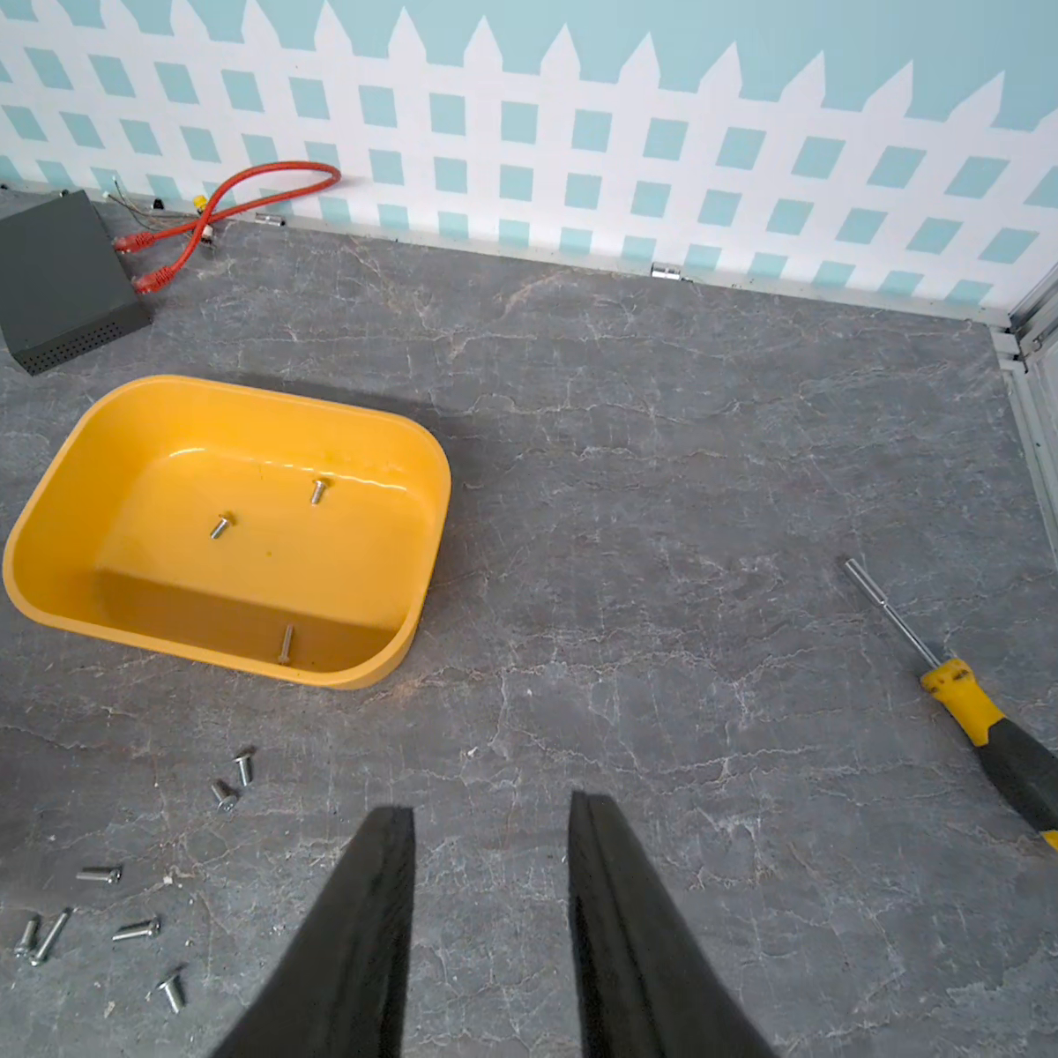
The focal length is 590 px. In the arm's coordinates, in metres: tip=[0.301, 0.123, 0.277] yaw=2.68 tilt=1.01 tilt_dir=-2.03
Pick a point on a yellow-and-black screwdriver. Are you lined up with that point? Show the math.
Yellow-and-black screwdriver: pixel (1024, 769)
Going straight down, the gripper lands at: (490, 884)
Gap right in the picture ~ 0.298 m
Gap up in the picture ~ 0.055 m
Picture right, in the arm's axes = (cos(yaw), sin(yaw)) = (cos(2.68), sin(2.68)) = (-0.895, 0.445)
Picture up, in the arm's axes = (-sin(yaw), cos(yaw)) = (-0.445, -0.895)
Move = gap right * picture right + gap up * picture up = 0.298 * (-0.895, 0.445) + 0.055 * (-0.445, -0.895) = (-0.291, 0.083) m
New position = tip + move = (0.301, 0.123) + (-0.291, 0.083) = (0.010, 0.206) m
Distance to move = sqrt((-0.291)**2 + 0.083**2) = 0.303 m
Lined up (within 0.02 m)? 0.303 >= 0.02, so no
